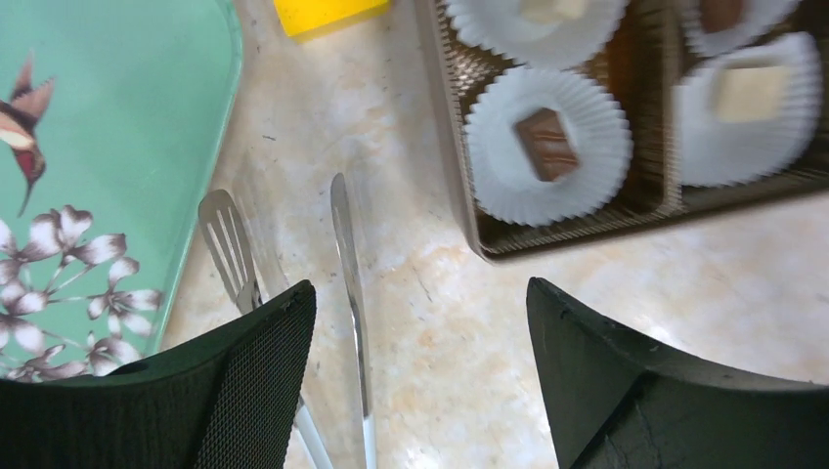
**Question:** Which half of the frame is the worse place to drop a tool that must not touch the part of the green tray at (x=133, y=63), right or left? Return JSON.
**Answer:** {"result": "left"}

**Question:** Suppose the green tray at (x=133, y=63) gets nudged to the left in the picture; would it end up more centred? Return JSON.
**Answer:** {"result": "no"}

